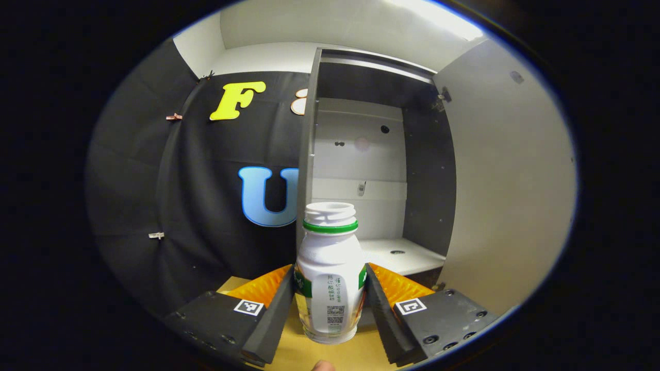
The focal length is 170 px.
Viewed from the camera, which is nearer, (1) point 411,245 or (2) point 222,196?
(1) point 411,245

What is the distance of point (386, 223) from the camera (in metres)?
0.589

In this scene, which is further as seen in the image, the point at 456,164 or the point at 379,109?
the point at 379,109

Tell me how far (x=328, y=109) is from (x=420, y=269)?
67.1cm

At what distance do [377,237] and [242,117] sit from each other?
0.878m

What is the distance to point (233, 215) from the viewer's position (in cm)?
65.0

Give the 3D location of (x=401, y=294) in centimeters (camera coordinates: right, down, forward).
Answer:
(4.6, 7.7, 7.5)

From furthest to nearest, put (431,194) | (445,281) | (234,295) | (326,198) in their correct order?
1. (326,198)
2. (431,194)
3. (445,281)
4. (234,295)

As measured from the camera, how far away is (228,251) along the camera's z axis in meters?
0.636

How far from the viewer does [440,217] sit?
38.0 centimetres

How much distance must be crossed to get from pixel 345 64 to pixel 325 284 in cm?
50.8

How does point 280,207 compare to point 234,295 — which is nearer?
point 234,295

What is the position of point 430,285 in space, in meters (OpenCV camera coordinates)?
(0.296, 0.321, 0.328)

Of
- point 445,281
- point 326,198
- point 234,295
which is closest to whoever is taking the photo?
point 234,295

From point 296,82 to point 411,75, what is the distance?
2.292 ft

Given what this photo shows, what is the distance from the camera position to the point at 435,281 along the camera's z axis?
0.314 meters

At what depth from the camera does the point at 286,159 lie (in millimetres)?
712

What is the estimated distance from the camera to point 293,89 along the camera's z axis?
765 mm

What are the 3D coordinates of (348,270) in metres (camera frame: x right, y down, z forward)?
(0.014, 0.064, 0.098)

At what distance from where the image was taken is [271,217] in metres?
0.679

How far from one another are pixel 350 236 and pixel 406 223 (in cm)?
56.1

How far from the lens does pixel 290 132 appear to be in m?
0.730

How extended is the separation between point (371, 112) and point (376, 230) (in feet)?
1.746
